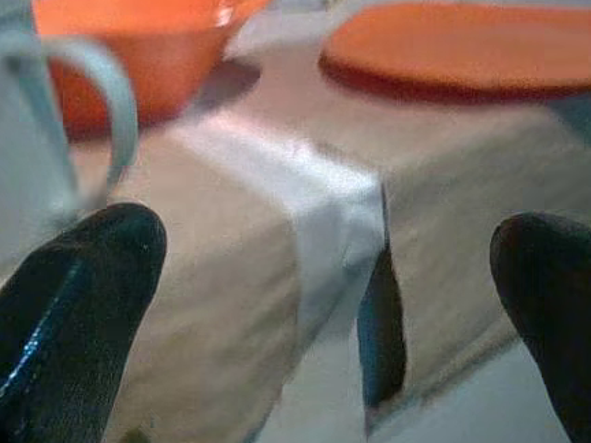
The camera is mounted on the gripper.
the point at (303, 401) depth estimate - 28 centimeters.
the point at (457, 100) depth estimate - 29 centimeters.
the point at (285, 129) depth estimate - 27 centimeters.
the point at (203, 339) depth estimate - 19 centimeters.
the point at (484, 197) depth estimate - 27 centimeters.
